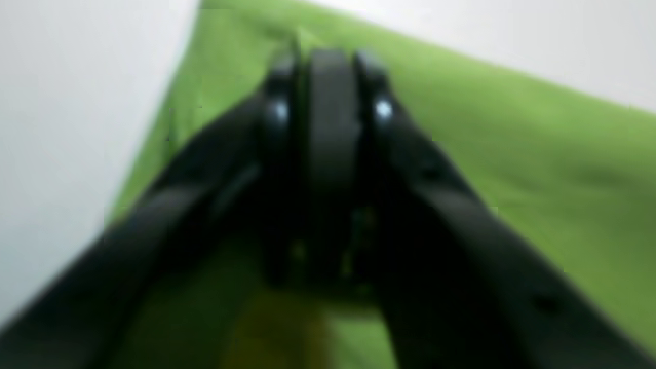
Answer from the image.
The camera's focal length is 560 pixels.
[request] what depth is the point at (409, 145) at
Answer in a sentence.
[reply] Seen from the camera, the point at (409, 145) lies at a depth of 9.4 centimetres.
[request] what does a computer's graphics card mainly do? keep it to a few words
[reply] renders images for the display
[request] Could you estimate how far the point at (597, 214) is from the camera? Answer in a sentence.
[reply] The photo places the point at (597, 214) at a depth of 15.9 centimetres.
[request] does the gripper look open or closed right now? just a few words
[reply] it looks closed
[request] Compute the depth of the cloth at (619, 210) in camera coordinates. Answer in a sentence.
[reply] The distance between the lens and the cloth at (619, 210) is 15.9 centimetres.
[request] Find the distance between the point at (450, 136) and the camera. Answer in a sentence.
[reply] The camera sees the point at (450, 136) at a depth of 15.7 centimetres.
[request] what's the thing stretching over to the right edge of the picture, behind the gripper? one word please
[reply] cloth
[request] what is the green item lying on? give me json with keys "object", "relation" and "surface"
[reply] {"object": "green cloth", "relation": "on", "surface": "white surface"}
